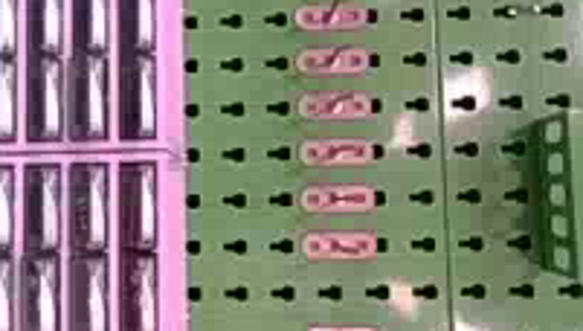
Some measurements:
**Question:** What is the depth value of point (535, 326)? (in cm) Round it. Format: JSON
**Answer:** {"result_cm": 69}

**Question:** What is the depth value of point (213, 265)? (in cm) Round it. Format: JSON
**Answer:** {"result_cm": 68}

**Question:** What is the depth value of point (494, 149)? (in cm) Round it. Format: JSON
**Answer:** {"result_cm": 70}

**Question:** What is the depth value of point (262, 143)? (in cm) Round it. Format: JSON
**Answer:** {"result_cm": 69}

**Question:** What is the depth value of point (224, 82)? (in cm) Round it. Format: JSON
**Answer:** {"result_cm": 69}

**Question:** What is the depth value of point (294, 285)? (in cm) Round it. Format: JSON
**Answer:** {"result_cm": 68}

